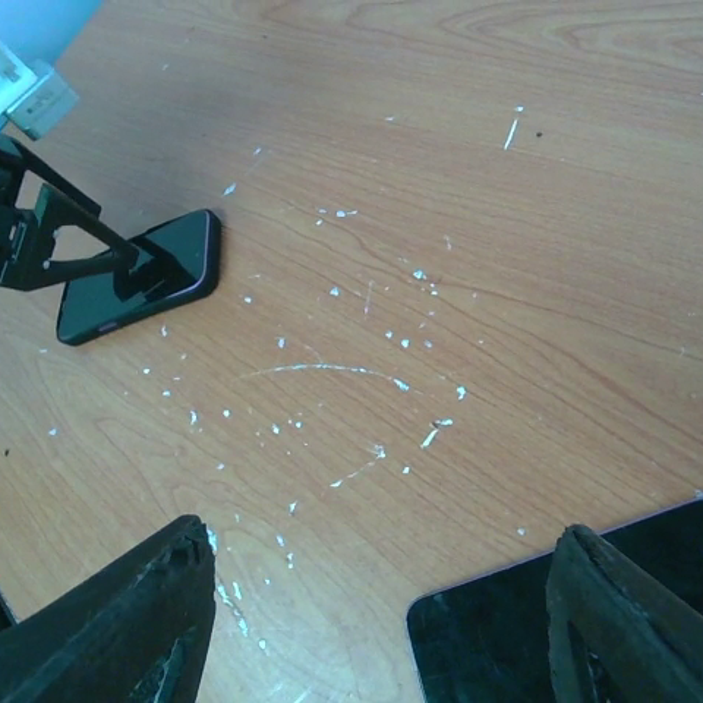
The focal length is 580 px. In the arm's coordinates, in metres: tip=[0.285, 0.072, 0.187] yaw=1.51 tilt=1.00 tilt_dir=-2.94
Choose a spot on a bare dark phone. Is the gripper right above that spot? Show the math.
Bare dark phone: at (479, 633)
Going straight down, the gripper lands at: (549, 599)
Gap right in the image ~ -0.030 m
Gap up in the image ~ -0.012 m
Image right, in the arm's axes = (cos(yaw), sin(yaw)) = (cos(1.51), sin(1.51)) = (0.061, 0.998)
Image up, in the arm's axes = (-sin(yaw), cos(yaw)) = (-0.998, 0.061)
Move = gap right * image right + gap up * image up = -0.030 * (0.061, 0.998) + (-0.012) * (-0.998, 0.061) = (0.010, -0.031) m
Target = tip + move = (0.285, 0.072) + (0.010, -0.031) = (0.295, 0.041) m
Distance to move = sqrt(0.010**2 + (-0.031)**2) = 0.033 m
Lined up (within 0.02 m)? 0.033 >= 0.02, so no
